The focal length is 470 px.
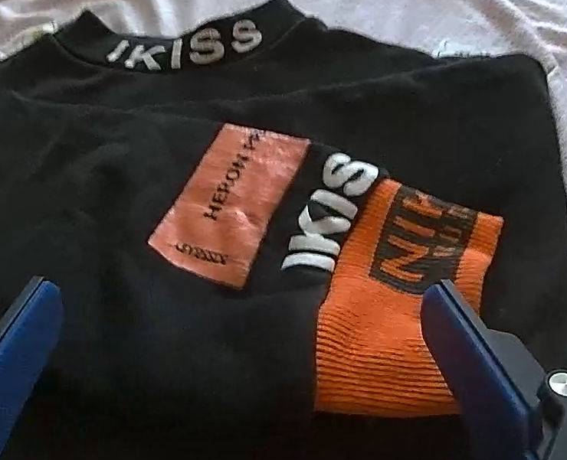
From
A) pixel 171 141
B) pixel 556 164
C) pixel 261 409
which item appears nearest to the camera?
pixel 261 409

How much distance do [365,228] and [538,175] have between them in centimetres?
7.6

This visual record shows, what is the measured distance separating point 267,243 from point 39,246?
0.090m

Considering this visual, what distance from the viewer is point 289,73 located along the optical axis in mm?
236

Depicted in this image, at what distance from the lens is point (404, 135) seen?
0.195m

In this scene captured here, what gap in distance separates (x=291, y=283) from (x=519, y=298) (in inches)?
3.12

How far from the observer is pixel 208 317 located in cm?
15.0

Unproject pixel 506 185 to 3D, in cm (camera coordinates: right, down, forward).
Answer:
(8.9, -1.5, 17.1)

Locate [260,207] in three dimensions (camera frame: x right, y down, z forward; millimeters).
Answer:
(-9, -9, 180)

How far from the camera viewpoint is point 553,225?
0.158 metres

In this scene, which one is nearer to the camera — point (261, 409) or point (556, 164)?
point (261, 409)

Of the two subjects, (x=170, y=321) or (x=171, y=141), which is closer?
(x=170, y=321)

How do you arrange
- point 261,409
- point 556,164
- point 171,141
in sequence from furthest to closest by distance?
1. point 171,141
2. point 556,164
3. point 261,409

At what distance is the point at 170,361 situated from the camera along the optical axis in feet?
0.449

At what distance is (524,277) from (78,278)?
15.8cm

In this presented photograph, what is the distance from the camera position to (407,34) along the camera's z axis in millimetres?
262

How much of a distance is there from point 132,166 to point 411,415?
5.68 inches

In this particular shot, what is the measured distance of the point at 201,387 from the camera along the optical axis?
0.132 meters

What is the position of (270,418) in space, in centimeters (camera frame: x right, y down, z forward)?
(-0.3, 5.5, 13.0)

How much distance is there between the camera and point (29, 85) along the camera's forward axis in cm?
24.9

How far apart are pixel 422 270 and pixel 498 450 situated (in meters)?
0.086

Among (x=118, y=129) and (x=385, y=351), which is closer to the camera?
(x=385, y=351)

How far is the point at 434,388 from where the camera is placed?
0.417 ft
